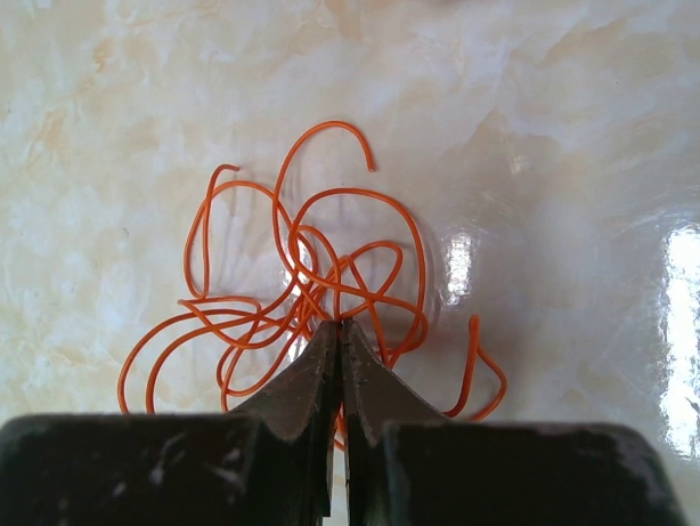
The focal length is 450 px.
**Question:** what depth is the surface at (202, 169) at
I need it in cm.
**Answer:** 18.3

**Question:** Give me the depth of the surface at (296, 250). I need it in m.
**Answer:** 0.165

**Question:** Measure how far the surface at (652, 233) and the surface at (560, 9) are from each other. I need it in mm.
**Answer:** 69

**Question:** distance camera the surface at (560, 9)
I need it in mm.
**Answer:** 128

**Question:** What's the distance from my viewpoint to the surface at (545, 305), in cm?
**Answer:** 13.1

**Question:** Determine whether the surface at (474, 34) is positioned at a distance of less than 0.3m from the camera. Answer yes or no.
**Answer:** Yes.

